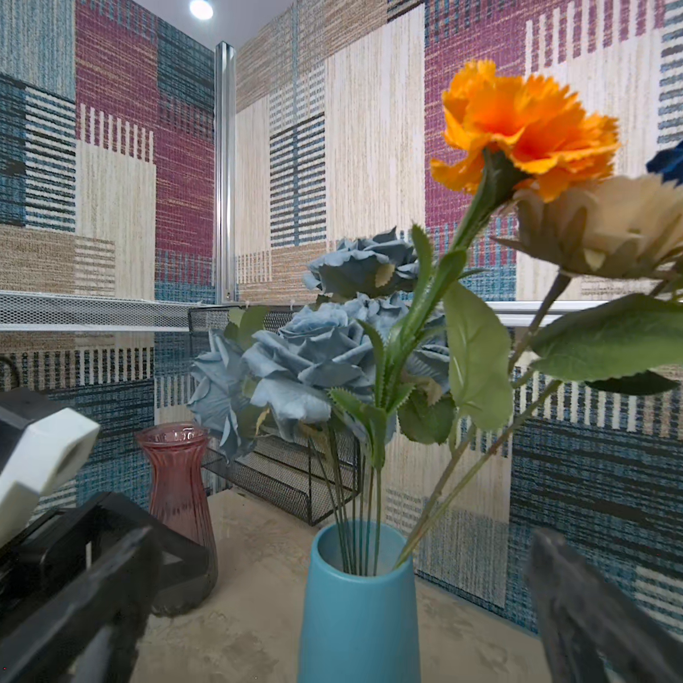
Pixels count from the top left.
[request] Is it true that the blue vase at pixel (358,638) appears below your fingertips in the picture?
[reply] Yes
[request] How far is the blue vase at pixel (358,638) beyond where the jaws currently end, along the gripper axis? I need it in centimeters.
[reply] About 6.8 centimeters
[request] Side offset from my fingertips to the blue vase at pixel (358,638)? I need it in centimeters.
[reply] 1.1 centimeters right
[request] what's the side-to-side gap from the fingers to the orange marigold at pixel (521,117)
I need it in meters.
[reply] 0.066 meters right
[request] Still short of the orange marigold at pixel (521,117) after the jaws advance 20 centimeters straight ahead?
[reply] No
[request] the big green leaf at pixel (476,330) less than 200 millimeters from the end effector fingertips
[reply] Yes
